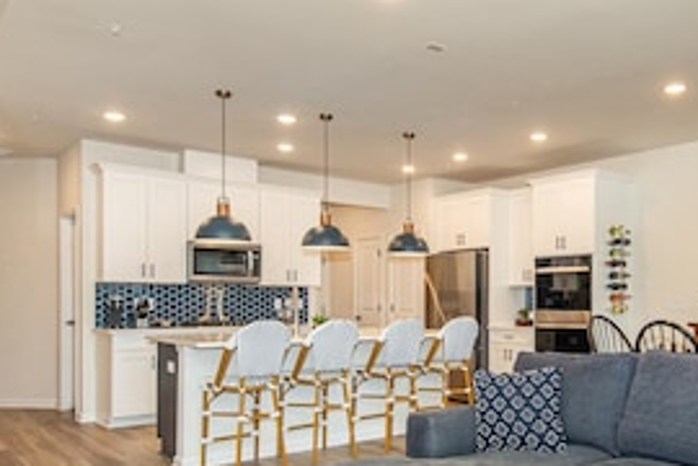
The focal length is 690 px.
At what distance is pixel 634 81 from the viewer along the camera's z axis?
459cm

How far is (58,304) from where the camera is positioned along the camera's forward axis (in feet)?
26.4

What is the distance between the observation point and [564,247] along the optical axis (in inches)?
259

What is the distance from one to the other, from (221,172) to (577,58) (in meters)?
4.28

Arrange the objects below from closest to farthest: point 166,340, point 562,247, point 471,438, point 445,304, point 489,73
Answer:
point 471,438
point 489,73
point 166,340
point 562,247
point 445,304

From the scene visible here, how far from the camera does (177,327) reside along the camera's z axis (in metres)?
7.41

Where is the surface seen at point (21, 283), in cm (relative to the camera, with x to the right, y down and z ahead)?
(-333, 60, 819)

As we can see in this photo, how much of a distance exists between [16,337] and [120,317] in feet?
5.35

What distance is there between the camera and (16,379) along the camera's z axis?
808cm

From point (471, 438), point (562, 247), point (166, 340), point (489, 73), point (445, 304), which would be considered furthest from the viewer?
point (445, 304)

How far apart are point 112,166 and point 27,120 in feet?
2.41

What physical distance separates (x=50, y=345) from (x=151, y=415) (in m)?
1.79

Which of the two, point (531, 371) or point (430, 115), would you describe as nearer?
point (531, 371)

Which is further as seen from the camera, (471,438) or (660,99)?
(660,99)

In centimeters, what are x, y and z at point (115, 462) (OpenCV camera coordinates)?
(-163, 169, 535)

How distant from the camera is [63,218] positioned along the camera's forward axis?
803 centimetres

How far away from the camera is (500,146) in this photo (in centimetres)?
671

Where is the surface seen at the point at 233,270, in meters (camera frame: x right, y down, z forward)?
(-1.08, 0.42, 7.43)

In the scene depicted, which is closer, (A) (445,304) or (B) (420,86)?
(B) (420,86)

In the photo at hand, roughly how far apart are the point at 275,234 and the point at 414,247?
2.02 metres

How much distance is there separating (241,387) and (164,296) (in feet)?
9.21

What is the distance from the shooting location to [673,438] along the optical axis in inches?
106

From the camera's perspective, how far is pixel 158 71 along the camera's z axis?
5046 mm
